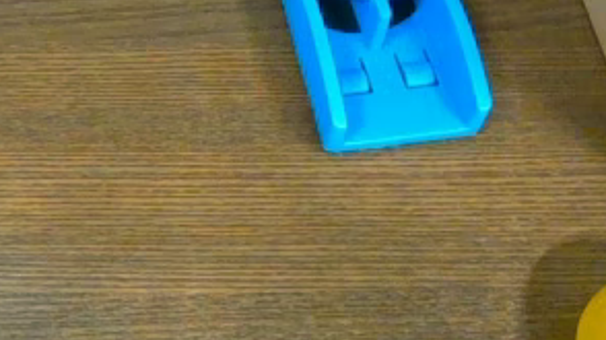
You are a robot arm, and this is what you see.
depth of the spot at pixel (602, 260) (cm) = 22.0
the spot at pixel (588, 46) camera distance (cm) = 26.6
nearer to lens (the spot at pixel (205, 23) / the spot at pixel (25, 273)) = spot at pixel (25, 273)
distance from the spot at pixel (588, 46) to the spot at pixel (205, 23) (cm) = 14.0
depth of the spot at pixel (139, 54) (cm) = 24.2
estimated 3D distance, the spot at pixel (536, 289) to the spot at pixel (25, 273) (cm) = 15.4
